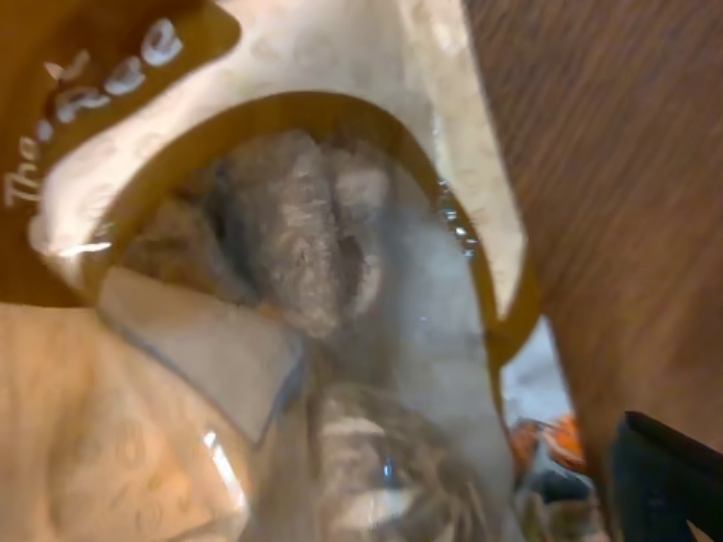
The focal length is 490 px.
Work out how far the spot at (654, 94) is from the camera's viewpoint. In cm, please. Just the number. 10.1
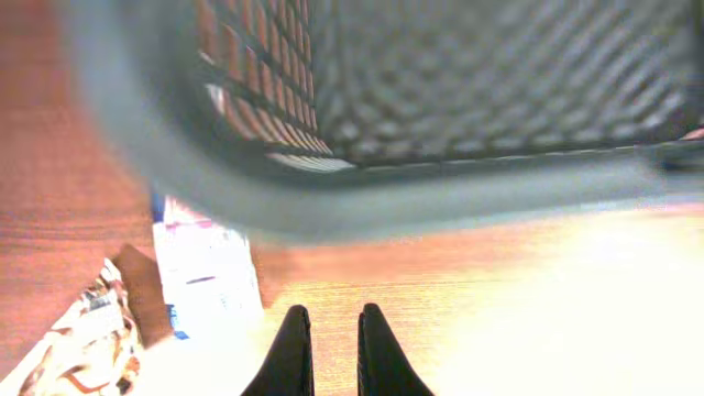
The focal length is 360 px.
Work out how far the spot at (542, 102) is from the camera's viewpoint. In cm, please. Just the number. 33.9
